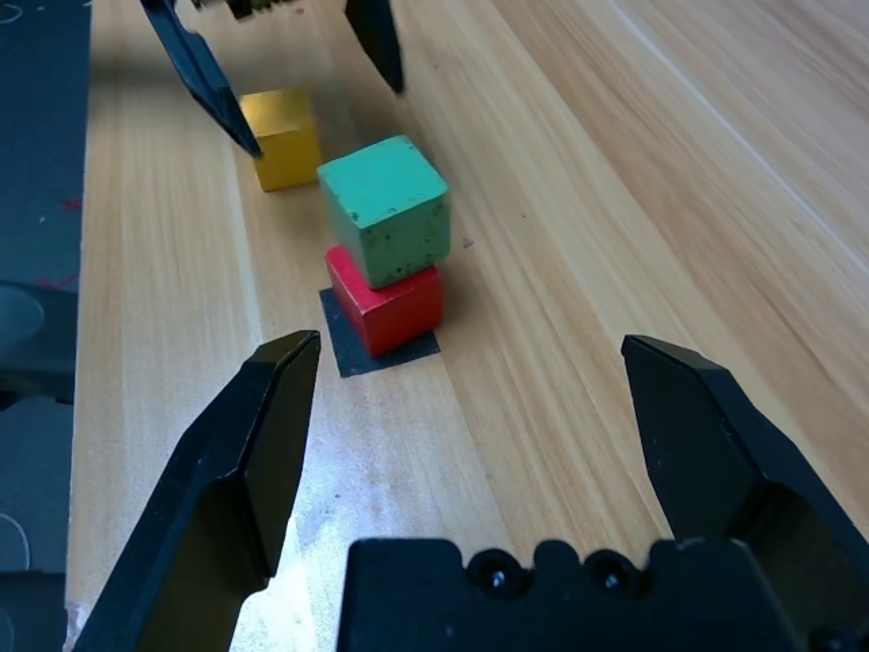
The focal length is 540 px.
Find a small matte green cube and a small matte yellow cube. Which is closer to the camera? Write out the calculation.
Small matte green cube: at (384, 193), depth ≈ 20.9 cm
Small matte yellow cube: at (279, 116), depth ≈ 30.2 cm
Comparison: 20.9 < 30.2
Answer: small matte green cube
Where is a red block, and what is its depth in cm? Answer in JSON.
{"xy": [390, 315], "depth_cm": 23.7}
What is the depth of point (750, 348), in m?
0.253
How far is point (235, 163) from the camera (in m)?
0.341
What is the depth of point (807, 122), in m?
0.342
